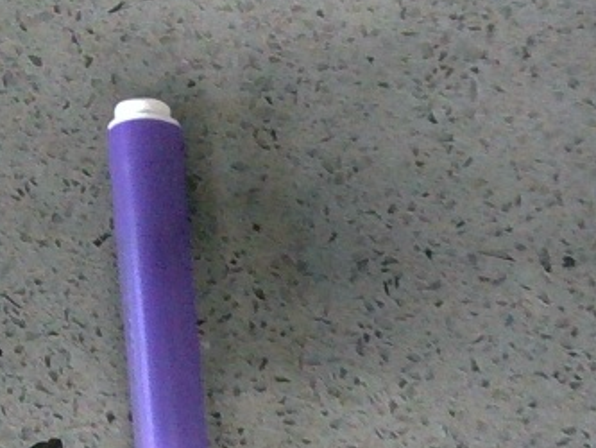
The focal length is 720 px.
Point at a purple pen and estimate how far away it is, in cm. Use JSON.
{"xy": [147, 147], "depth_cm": 15.0}
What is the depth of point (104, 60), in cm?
16.6
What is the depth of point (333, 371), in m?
0.163
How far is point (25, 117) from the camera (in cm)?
16.4
